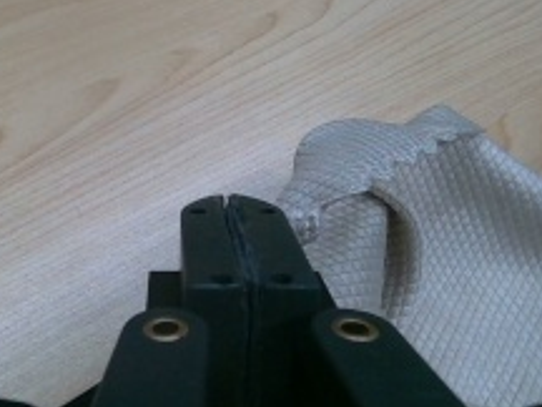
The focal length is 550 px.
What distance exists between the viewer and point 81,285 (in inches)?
6.68

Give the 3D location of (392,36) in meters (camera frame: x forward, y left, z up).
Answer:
(0.264, -0.054, 0.076)

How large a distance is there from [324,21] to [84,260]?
0.521ft

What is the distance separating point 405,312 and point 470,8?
0.17 metres

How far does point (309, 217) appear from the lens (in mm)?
167

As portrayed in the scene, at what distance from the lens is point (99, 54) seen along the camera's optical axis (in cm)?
22.1

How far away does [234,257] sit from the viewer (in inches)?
3.60

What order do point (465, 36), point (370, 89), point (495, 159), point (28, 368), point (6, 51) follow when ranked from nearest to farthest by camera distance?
point (28, 368)
point (495, 159)
point (6, 51)
point (370, 89)
point (465, 36)

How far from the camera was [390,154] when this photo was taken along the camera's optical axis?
18.6 centimetres

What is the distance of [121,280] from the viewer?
17.4 centimetres

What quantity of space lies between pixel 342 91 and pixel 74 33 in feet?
0.38

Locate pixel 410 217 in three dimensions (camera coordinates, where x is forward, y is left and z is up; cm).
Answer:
(18.5, -4.3, -0.5)

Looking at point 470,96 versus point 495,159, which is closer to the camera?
point 495,159

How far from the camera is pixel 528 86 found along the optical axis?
0.27 metres

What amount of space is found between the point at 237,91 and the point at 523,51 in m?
0.14

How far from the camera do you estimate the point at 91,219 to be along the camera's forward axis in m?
0.18

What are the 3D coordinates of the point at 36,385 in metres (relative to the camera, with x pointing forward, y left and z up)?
(0.151, 0.069, -0.054)

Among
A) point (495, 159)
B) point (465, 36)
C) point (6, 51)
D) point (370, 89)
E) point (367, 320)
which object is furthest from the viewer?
point (465, 36)

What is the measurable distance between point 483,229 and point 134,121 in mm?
130

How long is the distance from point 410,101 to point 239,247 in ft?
0.56

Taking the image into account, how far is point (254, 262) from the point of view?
9.0 cm

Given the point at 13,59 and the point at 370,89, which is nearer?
the point at 13,59

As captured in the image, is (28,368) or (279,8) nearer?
(28,368)
